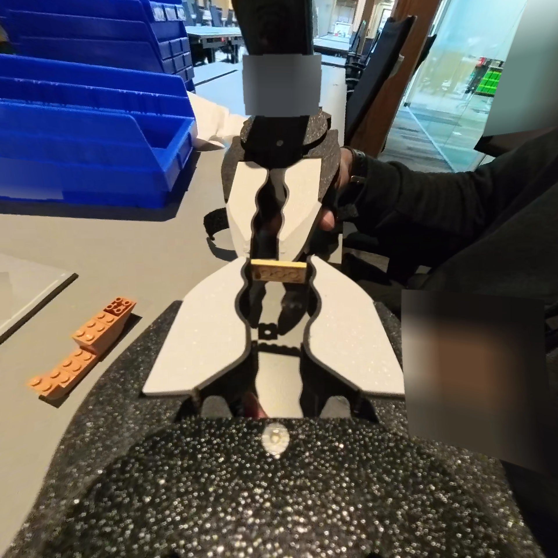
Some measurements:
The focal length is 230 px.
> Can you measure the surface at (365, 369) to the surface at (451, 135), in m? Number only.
4.430
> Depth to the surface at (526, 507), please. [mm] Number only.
139
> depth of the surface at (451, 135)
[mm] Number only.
3236
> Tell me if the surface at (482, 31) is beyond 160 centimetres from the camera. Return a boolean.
true
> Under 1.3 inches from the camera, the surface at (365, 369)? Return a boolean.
false
